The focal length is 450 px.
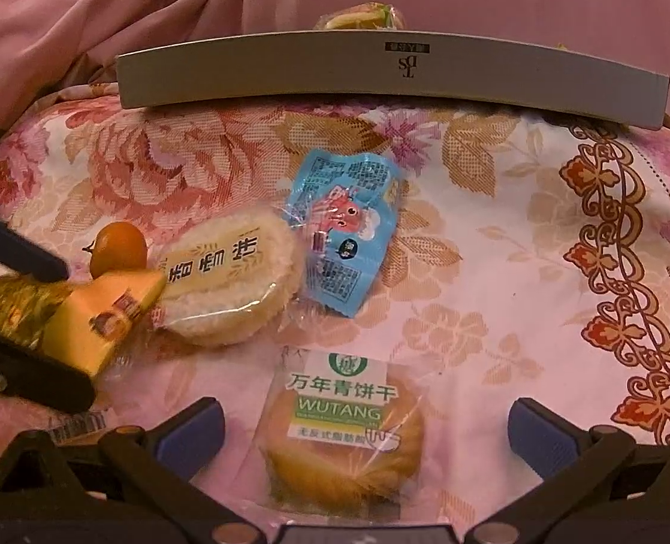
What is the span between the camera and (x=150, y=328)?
0.173m

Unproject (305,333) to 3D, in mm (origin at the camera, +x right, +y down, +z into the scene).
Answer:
(-12, 25, 177)

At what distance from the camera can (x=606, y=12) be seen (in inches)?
15.38

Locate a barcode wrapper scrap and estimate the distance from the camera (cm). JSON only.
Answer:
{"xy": [74, 425], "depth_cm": 14.0}

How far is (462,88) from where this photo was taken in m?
0.220

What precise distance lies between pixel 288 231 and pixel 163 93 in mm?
138

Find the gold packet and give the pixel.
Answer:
[63,313]

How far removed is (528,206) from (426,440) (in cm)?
14.2

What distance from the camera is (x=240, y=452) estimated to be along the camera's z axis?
134 millimetres

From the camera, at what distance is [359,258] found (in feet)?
0.658

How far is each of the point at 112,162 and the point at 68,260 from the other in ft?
0.241

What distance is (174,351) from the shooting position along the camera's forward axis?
0.171m

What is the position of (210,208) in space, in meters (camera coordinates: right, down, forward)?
(-0.070, -0.036, 0.240)

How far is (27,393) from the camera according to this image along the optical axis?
0.111 meters

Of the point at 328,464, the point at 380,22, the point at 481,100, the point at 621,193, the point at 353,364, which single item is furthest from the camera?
the point at 380,22

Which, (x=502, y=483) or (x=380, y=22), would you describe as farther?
(x=380, y=22)

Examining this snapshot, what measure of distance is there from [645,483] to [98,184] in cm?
31.4

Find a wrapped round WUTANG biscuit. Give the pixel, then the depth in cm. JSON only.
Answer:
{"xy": [345, 442], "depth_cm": 11.2}

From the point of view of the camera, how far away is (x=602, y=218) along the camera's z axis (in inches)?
8.21

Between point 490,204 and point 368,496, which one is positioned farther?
point 490,204
